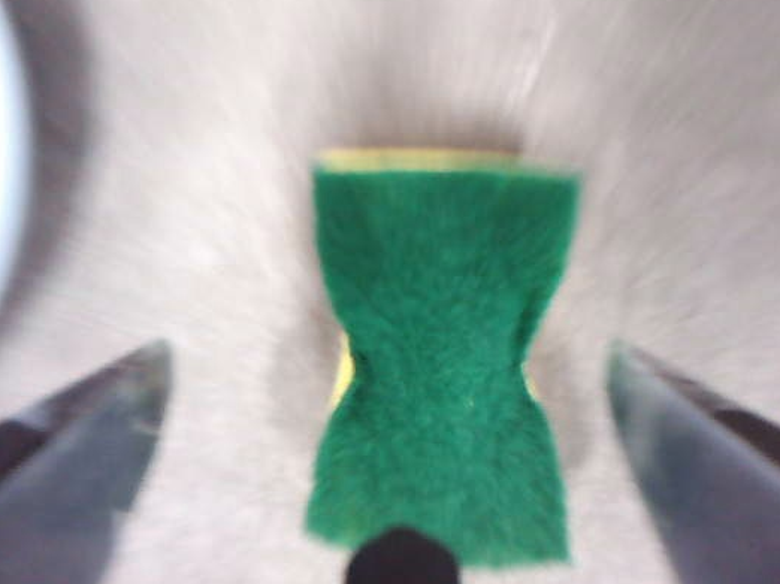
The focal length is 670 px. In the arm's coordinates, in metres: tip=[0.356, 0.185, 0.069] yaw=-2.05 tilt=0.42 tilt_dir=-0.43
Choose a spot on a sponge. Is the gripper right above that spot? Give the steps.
Sponge: pixel (444, 244)
Where the gripper would land: (392, 339)
Gap right in the picture ≈ 0.012 m
Gap up in the picture ≈ 0.024 m
Picture right, in the arm's axes = (cos(yaw), sin(yaw)) = (cos(-2.05), sin(-2.05)) = (-0.461, -0.887)
Picture up, in the arm's axes = (-sin(yaw), cos(yaw)) = (0.887, -0.461)
Move = gap right × picture right + gap up × picture up = 0.012 × (-0.461, -0.887) + 0.024 × (0.887, -0.461) = (0.016, -0.022) m
Target = tip + move = (0.356, 0.185) + (0.016, -0.022) = (0.372, 0.163) m
Length of the move = √(0.016² + (-0.022)²) = 0.027 m
Lined up (within 0.02 m)? 0.027 ≥ 0.02, so no
